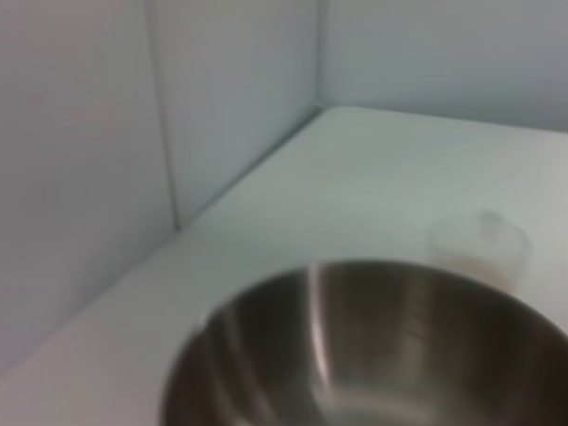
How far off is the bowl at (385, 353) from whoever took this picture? 38.5 centimetres
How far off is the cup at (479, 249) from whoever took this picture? 53.0 centimetres
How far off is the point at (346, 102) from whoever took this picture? 86.7 centimetres
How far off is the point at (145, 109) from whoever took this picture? 50.4 centimetres
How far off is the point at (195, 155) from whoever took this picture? 59.3 centimetres
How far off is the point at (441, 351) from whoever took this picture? 36.9 centimetres
